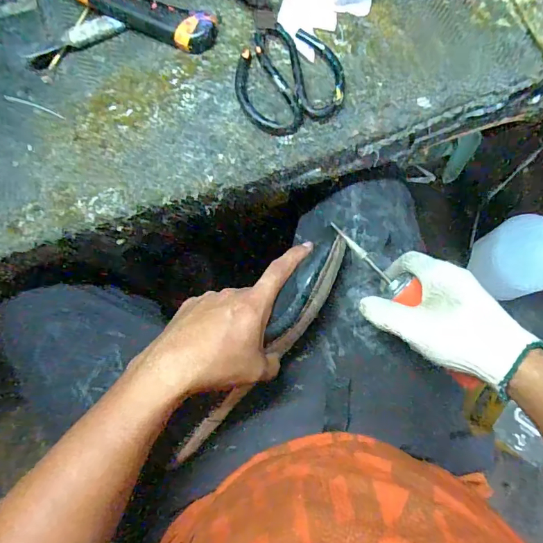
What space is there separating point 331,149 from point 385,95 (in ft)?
0.25

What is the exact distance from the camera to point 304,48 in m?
0.43

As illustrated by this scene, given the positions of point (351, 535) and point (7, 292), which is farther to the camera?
point (7, 292)

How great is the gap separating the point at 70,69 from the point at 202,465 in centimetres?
42.0

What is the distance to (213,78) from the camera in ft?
1.42

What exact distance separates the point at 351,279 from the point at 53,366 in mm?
344

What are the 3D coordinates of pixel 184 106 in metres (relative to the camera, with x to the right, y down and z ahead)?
(-0.081, -0.158, 0.430)

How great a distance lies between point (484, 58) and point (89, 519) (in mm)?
530

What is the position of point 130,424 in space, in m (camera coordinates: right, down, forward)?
(-0.103, 0.114, 0.321)

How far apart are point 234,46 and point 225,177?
0.13 meters

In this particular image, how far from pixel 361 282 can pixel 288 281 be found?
98 mm

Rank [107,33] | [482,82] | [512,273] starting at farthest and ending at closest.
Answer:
[512,273], [107,33], [482,82]

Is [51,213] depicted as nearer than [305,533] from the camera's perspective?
No

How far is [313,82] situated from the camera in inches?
16.76

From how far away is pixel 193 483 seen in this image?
418 mm

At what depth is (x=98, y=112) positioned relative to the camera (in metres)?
0.45

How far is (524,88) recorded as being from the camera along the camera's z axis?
414 millimetres

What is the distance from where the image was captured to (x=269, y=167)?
0.42 meters

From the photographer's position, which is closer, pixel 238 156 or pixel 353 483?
pixel 353 483

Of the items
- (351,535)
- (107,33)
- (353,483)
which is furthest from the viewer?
(107,33)

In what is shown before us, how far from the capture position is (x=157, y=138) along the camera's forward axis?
16.99 inches

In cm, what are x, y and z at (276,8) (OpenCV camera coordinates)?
(0.7, -25.8, 43.6)

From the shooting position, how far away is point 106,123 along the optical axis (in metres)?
0.44
